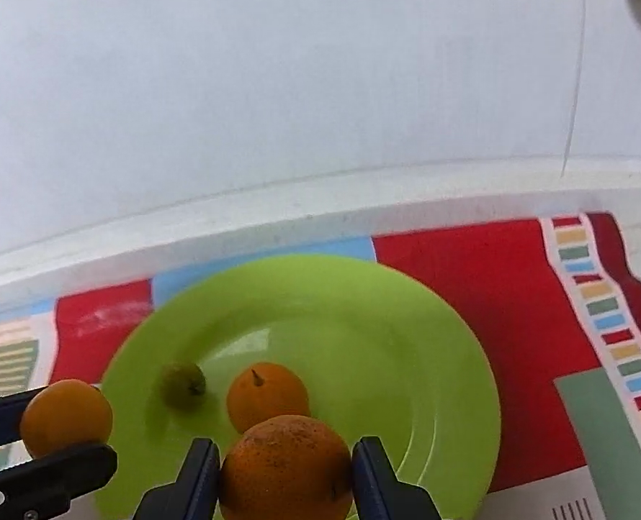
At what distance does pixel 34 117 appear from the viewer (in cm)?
22.6

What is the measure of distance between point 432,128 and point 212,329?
18.7 centimetres

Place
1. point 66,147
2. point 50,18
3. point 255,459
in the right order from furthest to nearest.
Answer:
point 66,147 → point 50,18 → point 255,459

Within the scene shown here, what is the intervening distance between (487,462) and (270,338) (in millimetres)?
140

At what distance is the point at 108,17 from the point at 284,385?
0.22m

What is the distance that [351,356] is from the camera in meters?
0.24

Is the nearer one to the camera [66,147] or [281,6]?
[281,6]

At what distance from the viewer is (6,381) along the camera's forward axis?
0.855ft

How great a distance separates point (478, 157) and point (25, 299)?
1.160 ft

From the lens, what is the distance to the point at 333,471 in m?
0.10

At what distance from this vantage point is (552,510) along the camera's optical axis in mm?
167

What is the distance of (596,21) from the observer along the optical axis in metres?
0.22

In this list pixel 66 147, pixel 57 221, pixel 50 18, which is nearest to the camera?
pixel 50 18

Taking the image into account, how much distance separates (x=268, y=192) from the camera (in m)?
0.29

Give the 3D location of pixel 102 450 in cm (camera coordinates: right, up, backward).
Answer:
(-6.9, -5.9, -11.9)

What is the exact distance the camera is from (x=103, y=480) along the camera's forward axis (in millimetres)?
117

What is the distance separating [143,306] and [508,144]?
0.896 ft

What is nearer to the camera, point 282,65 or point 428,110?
point 282,65

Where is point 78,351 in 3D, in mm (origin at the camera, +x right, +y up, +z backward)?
(-168, -59, -271)

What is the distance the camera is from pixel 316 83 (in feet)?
0.81

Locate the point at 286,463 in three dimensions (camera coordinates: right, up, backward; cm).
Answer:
(-0.8, -4.8, -9.7)

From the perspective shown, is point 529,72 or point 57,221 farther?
point 57,221

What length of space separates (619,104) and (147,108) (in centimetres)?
32.1
